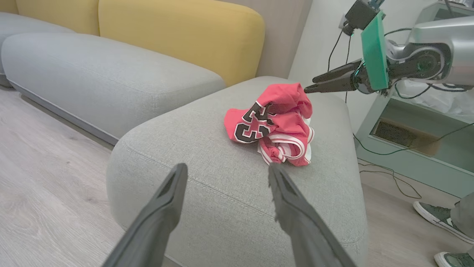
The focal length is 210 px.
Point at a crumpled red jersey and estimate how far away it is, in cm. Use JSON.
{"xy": [272, 123], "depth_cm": 39.9}
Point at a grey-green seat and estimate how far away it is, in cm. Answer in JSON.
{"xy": [218, 197], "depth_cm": 36.1}
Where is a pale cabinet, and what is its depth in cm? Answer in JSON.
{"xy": [413, 165], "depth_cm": 121.3}
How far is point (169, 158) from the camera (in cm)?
40.9
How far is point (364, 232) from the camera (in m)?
0.350
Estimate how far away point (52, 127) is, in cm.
98.4
